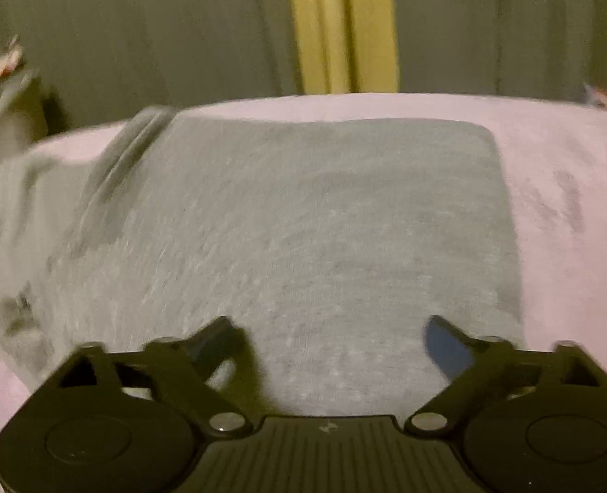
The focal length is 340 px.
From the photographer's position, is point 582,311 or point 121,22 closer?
point 582,311

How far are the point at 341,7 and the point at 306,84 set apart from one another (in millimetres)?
294

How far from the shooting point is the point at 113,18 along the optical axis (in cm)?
95.4

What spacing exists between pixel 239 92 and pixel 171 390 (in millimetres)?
1220

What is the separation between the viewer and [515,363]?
7.3 cm

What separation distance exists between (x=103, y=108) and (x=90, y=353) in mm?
1568

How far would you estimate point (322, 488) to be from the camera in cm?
4.3

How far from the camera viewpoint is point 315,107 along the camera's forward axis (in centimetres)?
41.8

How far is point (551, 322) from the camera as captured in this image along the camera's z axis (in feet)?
0.505

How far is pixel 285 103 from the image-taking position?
0.450 m

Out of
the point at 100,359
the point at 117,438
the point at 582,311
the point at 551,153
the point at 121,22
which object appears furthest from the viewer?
the point at 121,22

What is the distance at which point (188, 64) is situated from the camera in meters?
1.075

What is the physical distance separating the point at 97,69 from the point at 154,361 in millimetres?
1544

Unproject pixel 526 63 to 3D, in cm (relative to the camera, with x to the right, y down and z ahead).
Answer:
(71.4, -60.0, 81.9)

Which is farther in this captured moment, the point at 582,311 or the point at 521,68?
the point at 521,68

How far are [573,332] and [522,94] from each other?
1.099 metres

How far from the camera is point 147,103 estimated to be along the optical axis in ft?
3.955

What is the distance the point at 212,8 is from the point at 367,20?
517mm

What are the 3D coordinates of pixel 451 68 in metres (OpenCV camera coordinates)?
(0.465, -0.574, 0.912)

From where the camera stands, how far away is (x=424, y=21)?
83.2 cm

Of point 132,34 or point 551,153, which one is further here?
point 132,34

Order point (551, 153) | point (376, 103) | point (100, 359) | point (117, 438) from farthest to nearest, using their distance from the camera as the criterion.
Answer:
point (376, 103)
point (551, 153)
point (100, 359)
point (117, 438)

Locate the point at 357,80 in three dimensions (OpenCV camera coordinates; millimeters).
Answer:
(173, -550, 1024)
